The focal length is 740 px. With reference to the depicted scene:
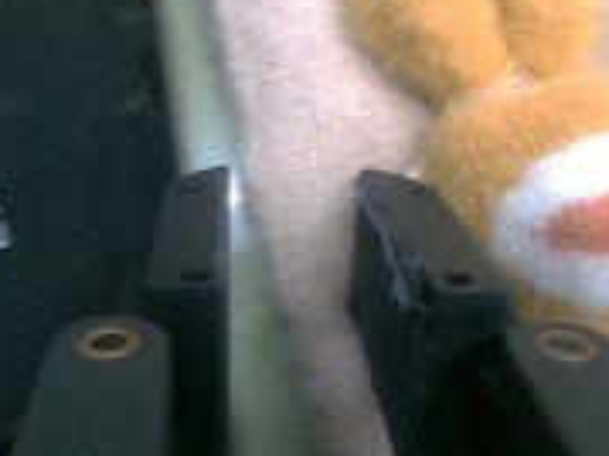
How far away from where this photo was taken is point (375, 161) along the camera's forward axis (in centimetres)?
10.2

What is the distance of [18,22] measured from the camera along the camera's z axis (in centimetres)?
11.2

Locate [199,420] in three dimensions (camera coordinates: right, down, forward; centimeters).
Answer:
(-1.2, 2.1, 8.0)

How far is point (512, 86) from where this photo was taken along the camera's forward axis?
3.87 inches

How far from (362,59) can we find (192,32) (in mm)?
43

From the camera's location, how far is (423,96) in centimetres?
10.3

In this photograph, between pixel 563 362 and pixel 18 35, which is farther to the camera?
pixel 18 35

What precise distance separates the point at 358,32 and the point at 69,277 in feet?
0.18

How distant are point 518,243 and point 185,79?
7.6cm

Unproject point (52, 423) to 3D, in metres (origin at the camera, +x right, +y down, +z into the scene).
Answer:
(-0.022, 0.017, 0.062)

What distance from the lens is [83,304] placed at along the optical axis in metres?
0.11

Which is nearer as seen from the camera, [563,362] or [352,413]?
[563,362]

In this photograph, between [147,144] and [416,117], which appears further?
[147,144]

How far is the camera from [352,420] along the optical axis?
0.320 ft

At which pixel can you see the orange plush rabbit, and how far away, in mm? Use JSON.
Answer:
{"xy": [549, 134], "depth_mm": 92}

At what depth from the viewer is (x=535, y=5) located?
10.0cm

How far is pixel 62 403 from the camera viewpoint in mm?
64

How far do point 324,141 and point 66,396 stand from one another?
5.3 cm
